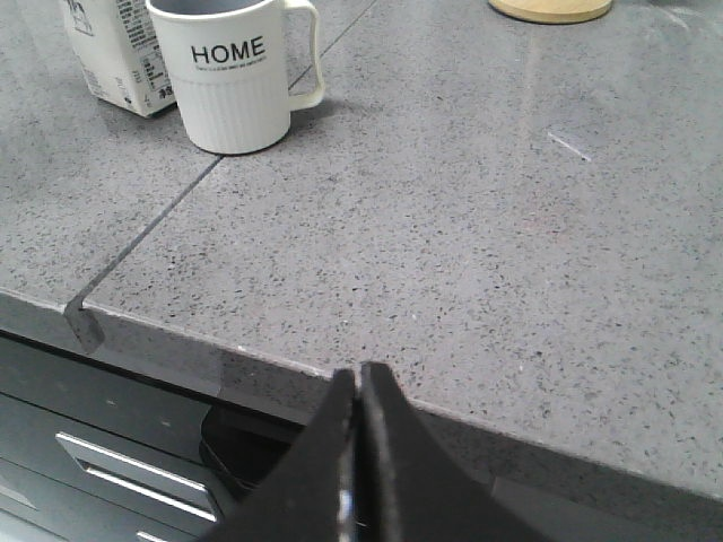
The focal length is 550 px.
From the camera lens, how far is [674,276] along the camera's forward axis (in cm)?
29.3

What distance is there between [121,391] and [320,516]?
36.9cm

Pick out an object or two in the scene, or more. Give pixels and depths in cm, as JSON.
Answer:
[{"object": "milk", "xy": [113, 50], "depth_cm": 39.1}, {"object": "cup", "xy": [233, 80], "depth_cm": 35.2}]

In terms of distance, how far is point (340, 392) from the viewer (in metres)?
0.10

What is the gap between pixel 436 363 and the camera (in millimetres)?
258

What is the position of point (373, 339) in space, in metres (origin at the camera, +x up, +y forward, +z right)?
(-0.040, 0.270, 0.007)

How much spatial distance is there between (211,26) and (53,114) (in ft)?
0.66

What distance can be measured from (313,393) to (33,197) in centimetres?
23.9

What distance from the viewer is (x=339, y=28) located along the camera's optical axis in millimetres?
554

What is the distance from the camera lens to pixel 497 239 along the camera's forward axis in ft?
1.04

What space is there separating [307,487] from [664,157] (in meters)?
0.38

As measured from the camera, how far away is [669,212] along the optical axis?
329 mm

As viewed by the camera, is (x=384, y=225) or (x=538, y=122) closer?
(x=384, y=225)

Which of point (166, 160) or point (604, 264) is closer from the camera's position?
point (604, 264)

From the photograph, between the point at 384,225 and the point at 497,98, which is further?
the point at 497,98

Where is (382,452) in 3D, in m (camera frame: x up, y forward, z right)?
(-0.028, 0.081, 0.004)

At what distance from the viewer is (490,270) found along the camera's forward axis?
301 mm

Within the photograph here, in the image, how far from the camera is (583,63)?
47.5cm
